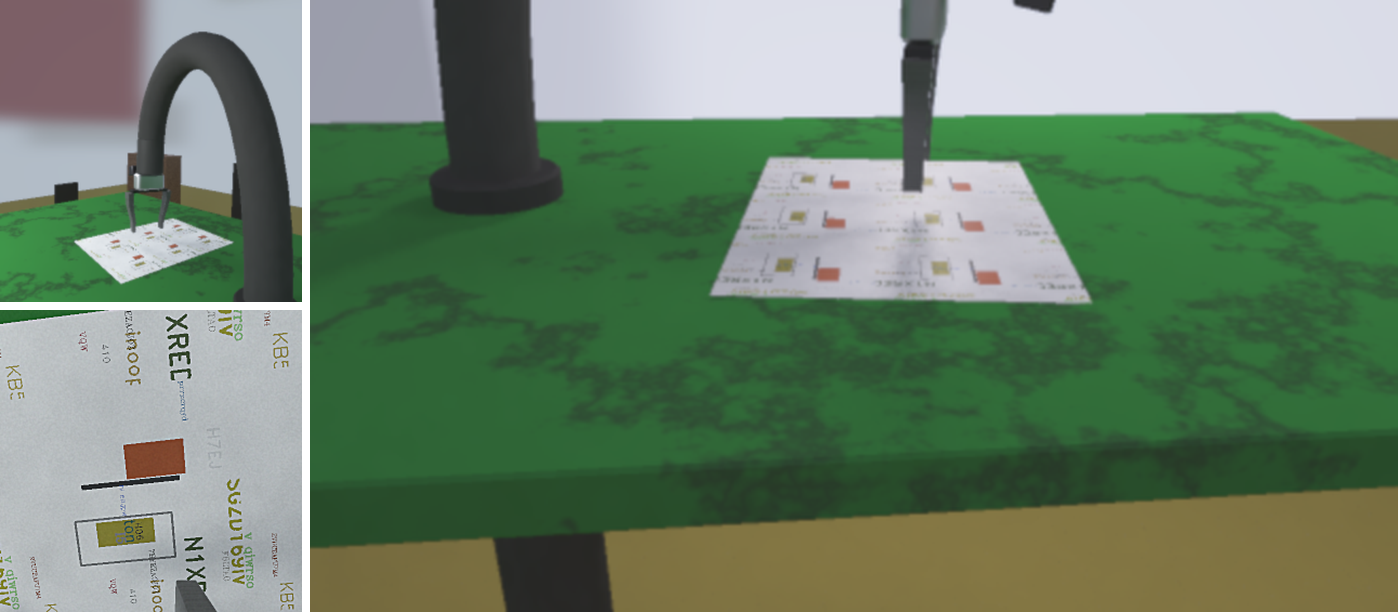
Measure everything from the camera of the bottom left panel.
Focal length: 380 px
The camera sees point (276,489) at a depth of 5.8 inches.
The camera sees point (293,457) at a depth of 5.7 inches.
The camera sees point (292,378) at a depth of 5.5 inches.
The camera sees point (149,487) at a depth of 5.7 inches.
The camera sees point (277,369) at a depth of 5.5 inches.
The camera sees point (103,554) at a depth of 5.8 inches.
